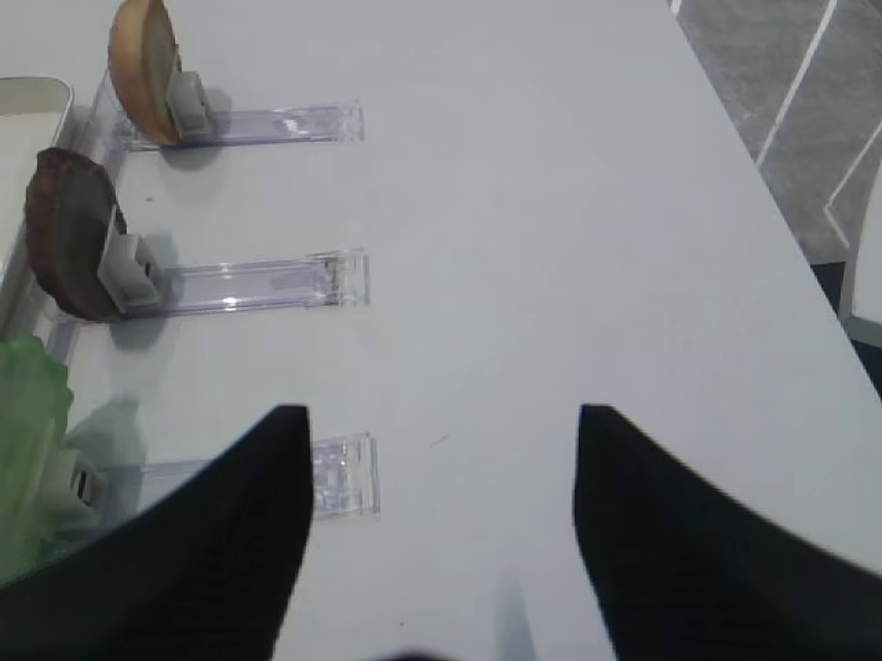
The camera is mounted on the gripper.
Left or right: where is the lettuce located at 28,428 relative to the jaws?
left
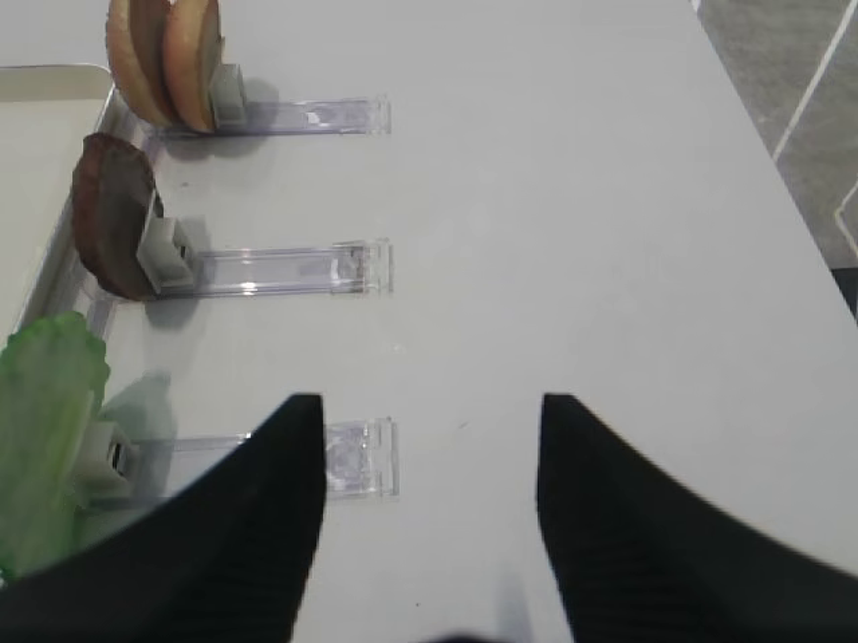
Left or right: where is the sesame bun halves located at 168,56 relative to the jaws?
left
